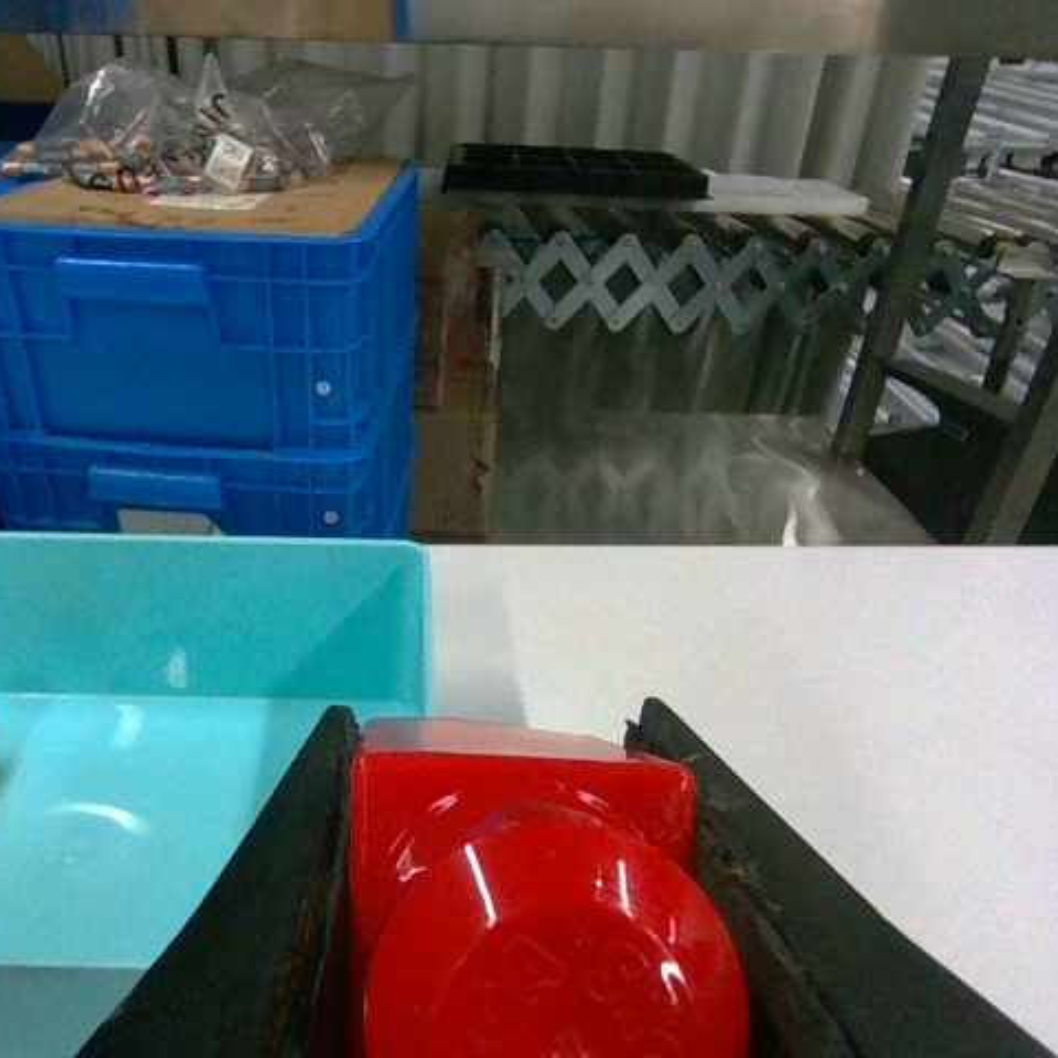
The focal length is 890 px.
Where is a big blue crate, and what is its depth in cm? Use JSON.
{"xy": [267, 342], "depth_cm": 62.4}
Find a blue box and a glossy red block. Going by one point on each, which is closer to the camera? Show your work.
Blue box: at (144, 682), depth: about 48.4 cm
Glossy red block: at (536, 924), depth: about 6.2 cm
Depths: 6.2 < 48.4
Answer: glossy red block
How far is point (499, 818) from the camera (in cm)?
7.2
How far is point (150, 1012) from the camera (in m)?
0.061
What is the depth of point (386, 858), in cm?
7.5
